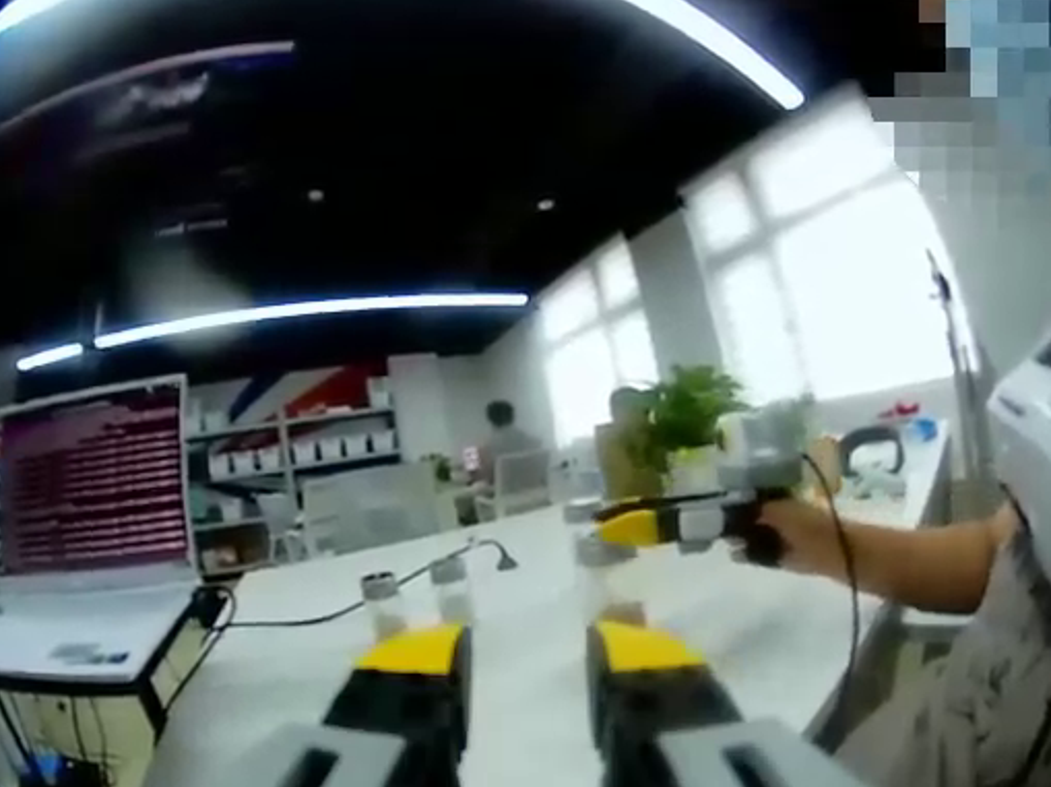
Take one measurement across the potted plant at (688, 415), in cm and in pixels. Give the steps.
True size ≈ 34.3 cm
Endpoints: (665, 478), (708, 366)
Size in the image = √((708 − 665)² + (478 − 366)²) = 120 px
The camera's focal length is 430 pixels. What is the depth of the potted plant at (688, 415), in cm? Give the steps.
Depth = focal length × true size / size in the image = 430 × 34.3 / 120 = 122.9 cm
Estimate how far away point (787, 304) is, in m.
2.29
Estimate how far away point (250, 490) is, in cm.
429.4
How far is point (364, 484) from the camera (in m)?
1.68
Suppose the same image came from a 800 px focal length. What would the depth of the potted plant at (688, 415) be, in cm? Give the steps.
Depth = focal length × true size / size in the image = 800 × 34.3 / 120 = 228.7 cm
